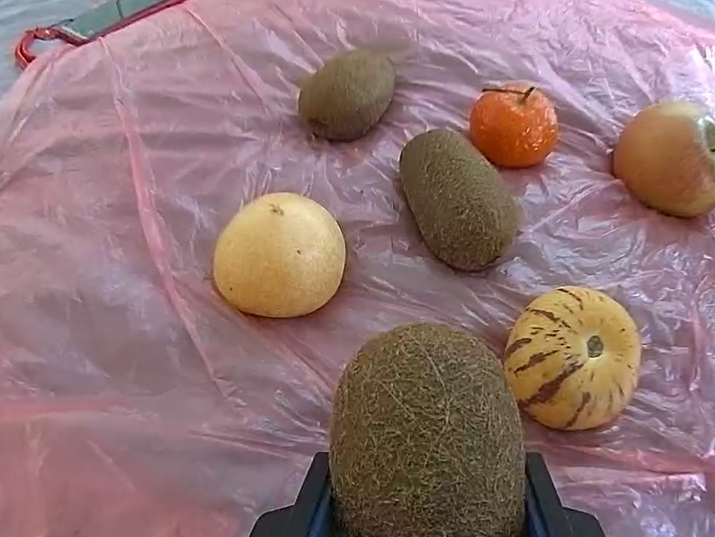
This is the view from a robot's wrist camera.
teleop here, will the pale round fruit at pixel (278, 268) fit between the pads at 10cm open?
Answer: yes
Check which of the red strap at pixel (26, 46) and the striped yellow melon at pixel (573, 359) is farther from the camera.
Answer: the red strap
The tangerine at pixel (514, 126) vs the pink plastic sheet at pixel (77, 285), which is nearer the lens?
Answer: the pink plastic sheet
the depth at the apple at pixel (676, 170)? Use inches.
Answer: approx. 9.8in
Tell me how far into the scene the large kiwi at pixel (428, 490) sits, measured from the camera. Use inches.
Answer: approx. 3.5in
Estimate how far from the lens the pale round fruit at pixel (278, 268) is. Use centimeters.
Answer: approx. 18.6cm
